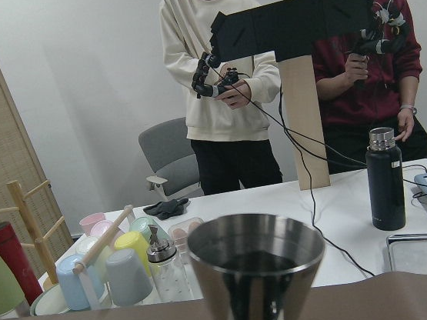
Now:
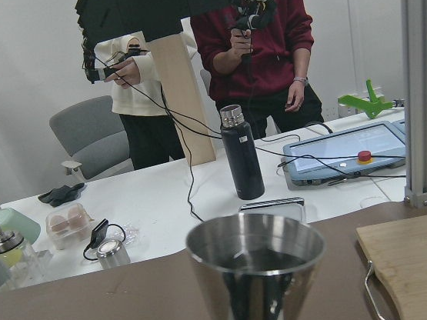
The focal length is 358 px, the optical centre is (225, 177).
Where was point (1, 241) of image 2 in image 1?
[157, 250]
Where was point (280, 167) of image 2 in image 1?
[415, 198]
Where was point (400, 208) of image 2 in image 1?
out of view
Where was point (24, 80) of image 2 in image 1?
[115, 97]
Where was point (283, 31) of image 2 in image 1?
[391, 59]
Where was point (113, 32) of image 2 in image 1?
[245, 51]
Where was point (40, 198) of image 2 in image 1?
[145, 209]
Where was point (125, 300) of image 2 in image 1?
out of view
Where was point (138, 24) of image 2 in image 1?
[271, 44]
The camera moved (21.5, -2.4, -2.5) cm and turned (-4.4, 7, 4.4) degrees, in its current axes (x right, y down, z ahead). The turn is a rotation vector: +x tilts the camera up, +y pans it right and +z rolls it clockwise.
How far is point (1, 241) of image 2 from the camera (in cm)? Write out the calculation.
In image 1: (157, 250)
Lens distortion: small
Without the rotation = (157, 250) rotated by (4.4, -7, -4.4) degrees = (117, 230)
Disparity in x = 117 − 1 = 116 px
Pixels from centre = 117 − 225 = -108 px
Depth = (focal length × move right − pixels from centre × move ahead) / disparity = (358 × 21.5 − (-108) × (-2.5)) / 116 = (7697 − 270) / 116 = 7427 / 116 = 64.0 cm
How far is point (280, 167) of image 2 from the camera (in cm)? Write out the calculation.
In image 1: (415, 198)
Lens distortion: small
Without the rotation = (415, 198) rotated by (4.4, -7, -4.4) degrees = (362, 158)
Disparity in x = 362 − 280 = 82 px
Pixels from centre = 362 − 225 = 137 px
Depth = (focal length × move right − pixels from centre × move ahead) / disparity = (358 × 21.5 − 137 × (-2.5)) / 82 = (7697 − (-342.5)) / 82 = 8039.5 / 82 = 98.0 cm
